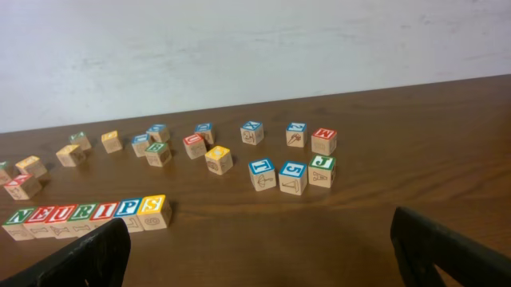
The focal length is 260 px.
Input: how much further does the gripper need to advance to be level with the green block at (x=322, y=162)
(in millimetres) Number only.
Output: 230
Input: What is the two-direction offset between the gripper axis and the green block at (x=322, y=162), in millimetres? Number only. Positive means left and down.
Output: -90, 95
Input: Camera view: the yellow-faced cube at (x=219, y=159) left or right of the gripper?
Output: left
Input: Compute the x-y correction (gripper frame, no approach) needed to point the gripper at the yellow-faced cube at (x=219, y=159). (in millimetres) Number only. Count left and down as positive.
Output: 52, 112
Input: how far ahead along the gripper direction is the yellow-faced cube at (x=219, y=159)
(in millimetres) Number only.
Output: 269
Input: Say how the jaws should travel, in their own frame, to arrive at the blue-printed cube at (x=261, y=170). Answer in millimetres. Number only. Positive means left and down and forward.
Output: -10, 107, 228
